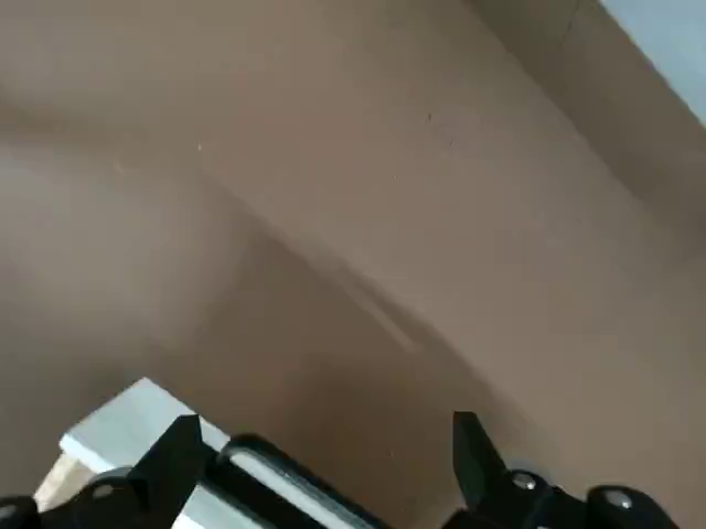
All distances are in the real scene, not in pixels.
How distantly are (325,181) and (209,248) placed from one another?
12.4cm

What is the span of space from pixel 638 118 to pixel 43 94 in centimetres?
51.5

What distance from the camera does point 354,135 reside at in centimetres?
36.7

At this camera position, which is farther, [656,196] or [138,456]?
[656,196]

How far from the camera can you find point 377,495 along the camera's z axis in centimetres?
41.8

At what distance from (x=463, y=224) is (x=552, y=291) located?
9.9 cm

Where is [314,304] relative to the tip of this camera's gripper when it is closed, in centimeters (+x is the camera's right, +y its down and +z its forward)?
(-2.8, -1.9, 23.7)

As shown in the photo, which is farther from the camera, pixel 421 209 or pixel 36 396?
pixel 36 396

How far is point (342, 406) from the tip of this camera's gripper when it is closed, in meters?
0.262

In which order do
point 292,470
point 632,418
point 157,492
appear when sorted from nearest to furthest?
point 157,492 < point 292,470 < point 632,418

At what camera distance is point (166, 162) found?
0.382m

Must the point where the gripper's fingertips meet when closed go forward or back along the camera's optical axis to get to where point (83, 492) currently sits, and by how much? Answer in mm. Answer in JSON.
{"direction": "back", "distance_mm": 59}

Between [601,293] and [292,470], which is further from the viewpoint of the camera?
[601,293]

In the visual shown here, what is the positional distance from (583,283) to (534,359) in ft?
0.263

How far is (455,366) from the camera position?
1.288ft

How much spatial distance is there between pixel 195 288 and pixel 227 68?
19.7cm

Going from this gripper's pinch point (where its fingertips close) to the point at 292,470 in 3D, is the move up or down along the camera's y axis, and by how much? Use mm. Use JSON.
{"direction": "down", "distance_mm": 74}

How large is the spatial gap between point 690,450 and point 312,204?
1.348 feet

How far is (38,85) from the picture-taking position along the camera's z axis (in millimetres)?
379

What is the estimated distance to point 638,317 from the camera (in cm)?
37.5

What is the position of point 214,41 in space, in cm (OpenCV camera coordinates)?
(-12.0, -19.3, 36.3)

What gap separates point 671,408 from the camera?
38.5cm

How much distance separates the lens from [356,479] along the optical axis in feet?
1.367

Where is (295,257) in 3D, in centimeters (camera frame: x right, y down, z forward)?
(-5.4, -0.8, 38.7)

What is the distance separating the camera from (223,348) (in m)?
0.405

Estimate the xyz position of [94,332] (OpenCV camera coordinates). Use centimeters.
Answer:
(-25.3, 6.4, 41.2)

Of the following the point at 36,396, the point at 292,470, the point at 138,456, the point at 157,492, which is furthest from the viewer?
the point at 36,396
